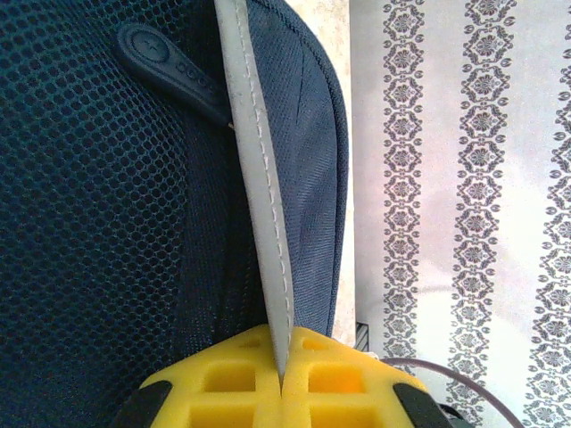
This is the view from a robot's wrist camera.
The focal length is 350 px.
the surface at [539, 406] camera depth: 65.0 cm
the surface at [553, 100] depth from viewpoint: 53.4 cm
point-to-point distance the surface at [394, 69]–the surface at [553, 100]: 25.3 cm
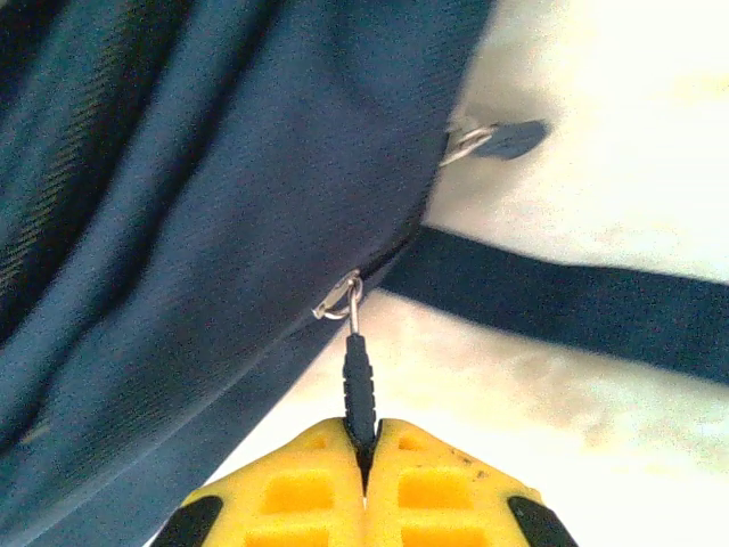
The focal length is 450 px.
the surface at [632, 368] camera depth: 11.8 cm
the surface at [605, 56] depth from viewpoint: 12.6 cm
point-to-point distance the surface at [632, 368]–the surface at [444, 425]: 5.4 cm
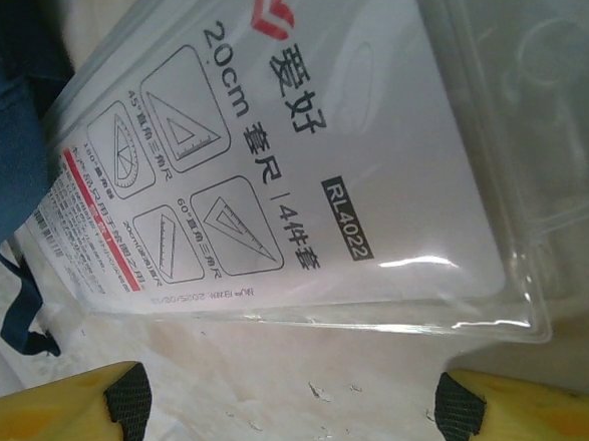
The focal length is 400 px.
the surface at [261, 386] camera depth: 13.6 cm
the surface at [163, 345] depth from viewpoint: 17.6 cm
point-to-point distance the surface at [28, 333]–the surface at [261, 386]: 25.2 cm
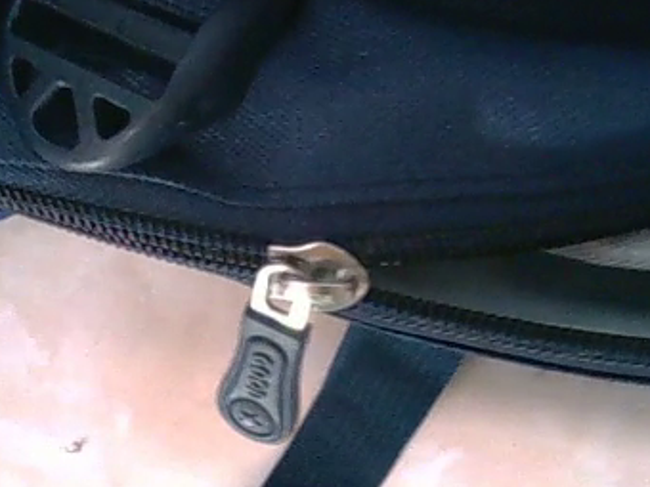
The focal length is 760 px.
the surface at [280, 350] camera depth: 11.1 cm
the surface at [587, 220] depth from viewpoint: 10.7 cm
point-to-point distance the surface at [10, 44]–the surface at [413, 65]: 5.6 cm
